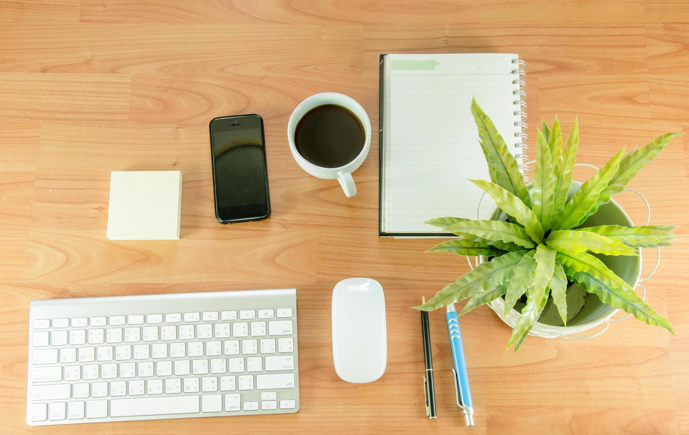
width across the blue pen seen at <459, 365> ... 1.4 cm
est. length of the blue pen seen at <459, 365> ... 12.8 cm
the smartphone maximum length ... 12.0 cm
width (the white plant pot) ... 16.2 cm
